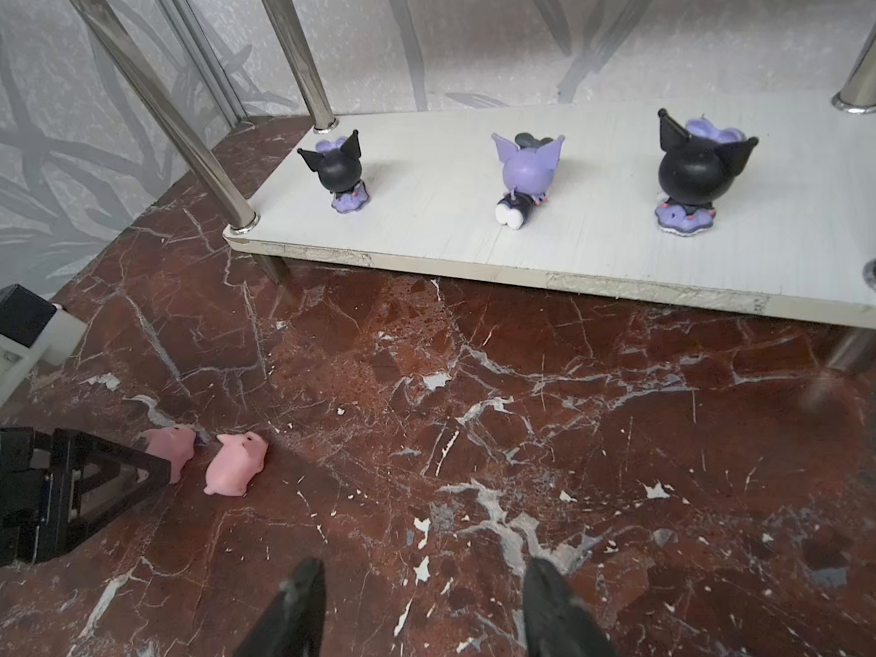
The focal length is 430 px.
- Does the pink pig near <237, 463> appear on the left or right relative to the tool tip?
- left
- How much should the hand move up or down, in its own frame, to line up with the purple toy near <529, 157>? (in m) Round it.
- up by 0.06 meters
- If we only count the gripper's forward direction, how far is the pink pig near <237, 463> from the fingertips? (in m) Round it.
- 0.17 meters
- How far is it, along the gripper's heading, from the fingertips to the purple toy near <529, 157>? (in m) Round it.
- 0.25 meters
- Sideways, where's the purple toy near <529, 157> compared to the fingertips? (in m) Round it.
- right by 0.07 meters
